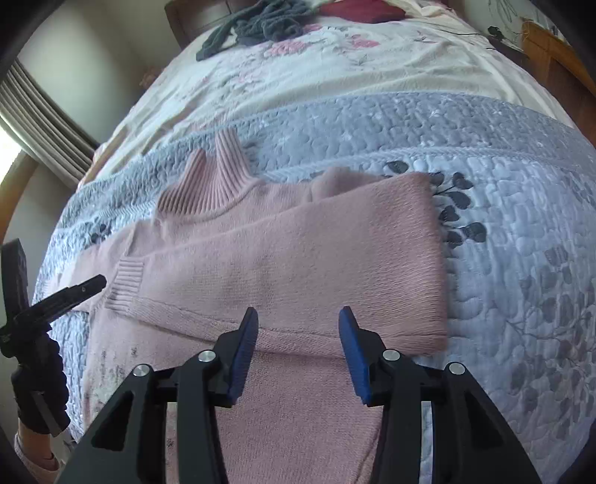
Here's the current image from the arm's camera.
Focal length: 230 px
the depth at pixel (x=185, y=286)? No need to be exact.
241mm.

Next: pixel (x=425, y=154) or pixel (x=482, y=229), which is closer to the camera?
Pixel (x=482, y=229).

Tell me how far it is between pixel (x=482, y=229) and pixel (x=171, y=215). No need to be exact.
376mm.

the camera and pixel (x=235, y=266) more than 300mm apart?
No.

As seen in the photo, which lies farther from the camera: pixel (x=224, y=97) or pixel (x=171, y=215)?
Pixel (x=224, y=97).

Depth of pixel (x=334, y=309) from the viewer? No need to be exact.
169mm.

